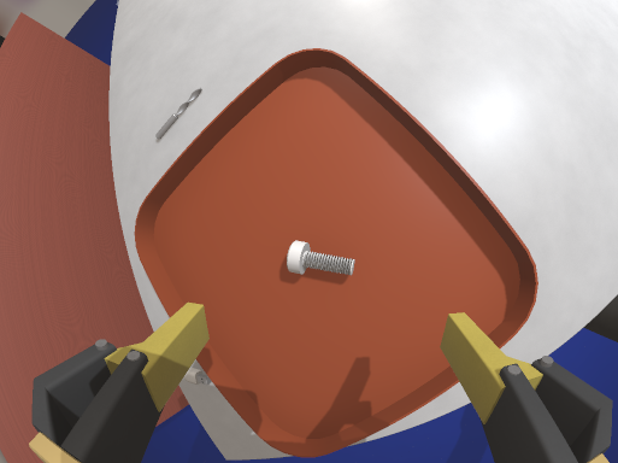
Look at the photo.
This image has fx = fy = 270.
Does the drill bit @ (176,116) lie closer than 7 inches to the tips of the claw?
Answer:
no
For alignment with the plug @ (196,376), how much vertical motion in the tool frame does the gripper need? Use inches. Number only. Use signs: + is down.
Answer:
4.7
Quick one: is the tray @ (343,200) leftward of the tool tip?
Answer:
no
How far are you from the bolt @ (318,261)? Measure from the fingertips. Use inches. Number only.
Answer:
3.1
